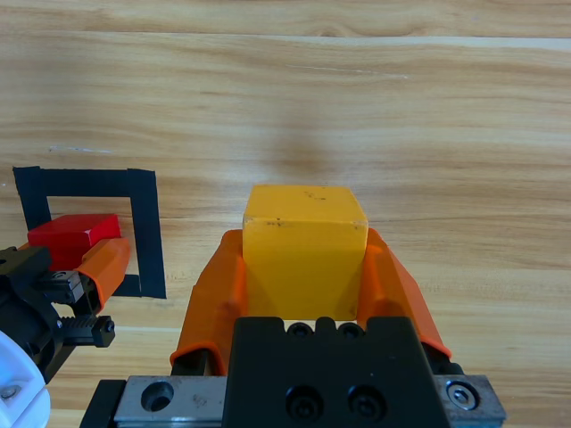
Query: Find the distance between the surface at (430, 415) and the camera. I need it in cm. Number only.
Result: 6.1
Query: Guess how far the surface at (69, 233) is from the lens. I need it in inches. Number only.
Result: 8.6
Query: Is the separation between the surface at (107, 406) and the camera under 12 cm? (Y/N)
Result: Y
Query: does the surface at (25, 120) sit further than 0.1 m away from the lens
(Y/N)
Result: Y
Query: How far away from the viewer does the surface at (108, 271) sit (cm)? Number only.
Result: 21.1
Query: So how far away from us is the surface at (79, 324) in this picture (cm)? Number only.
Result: 18.1
